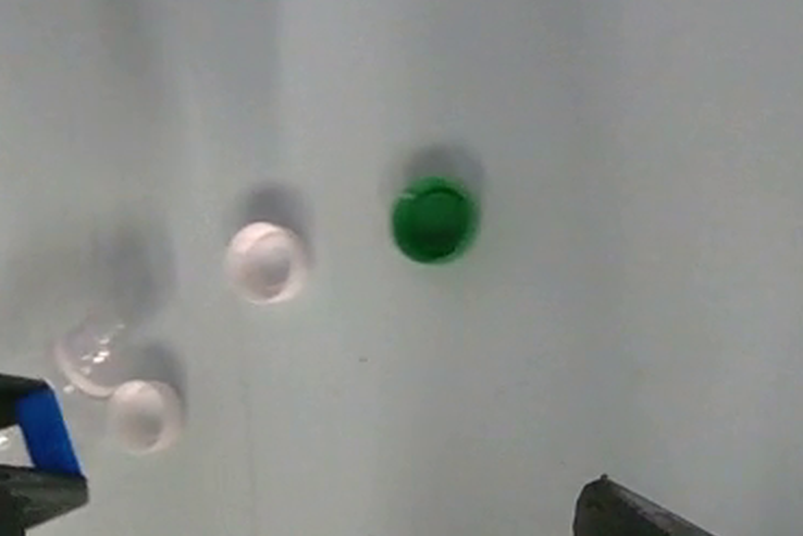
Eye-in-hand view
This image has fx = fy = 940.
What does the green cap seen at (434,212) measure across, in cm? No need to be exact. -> Around 3 centimeters across.
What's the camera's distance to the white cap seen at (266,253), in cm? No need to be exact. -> 37 centimeters, roughly.
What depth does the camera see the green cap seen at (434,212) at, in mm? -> Its depth is about 335 millimeters.
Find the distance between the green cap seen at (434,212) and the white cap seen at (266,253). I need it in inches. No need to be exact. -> My estimate is 3 inches.
